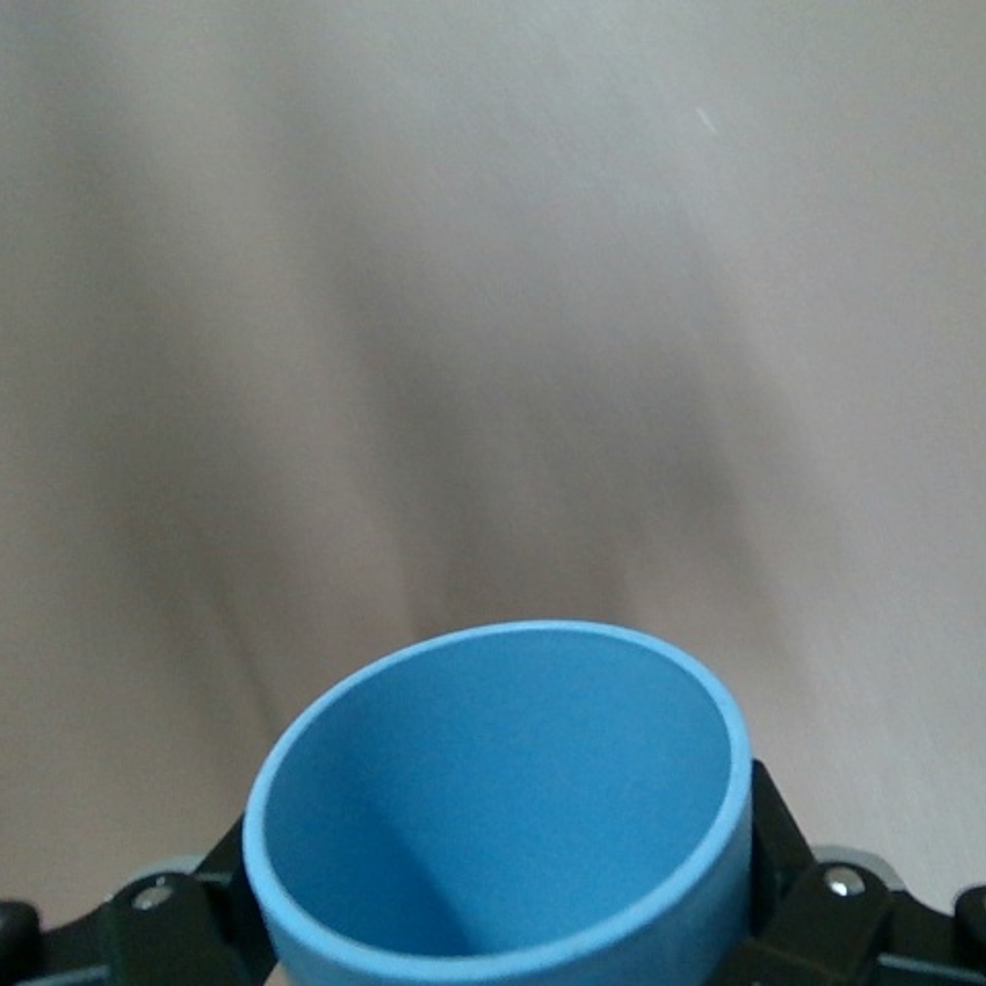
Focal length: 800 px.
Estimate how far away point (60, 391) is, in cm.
30.8
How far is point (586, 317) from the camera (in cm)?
26.8
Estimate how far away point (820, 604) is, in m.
0.245
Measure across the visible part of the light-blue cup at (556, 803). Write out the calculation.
Real size ≈ 7.4 cm
Opposite edges: (249, 803), (748, 803)
Size in pixels = 748 − 249 = 499 px
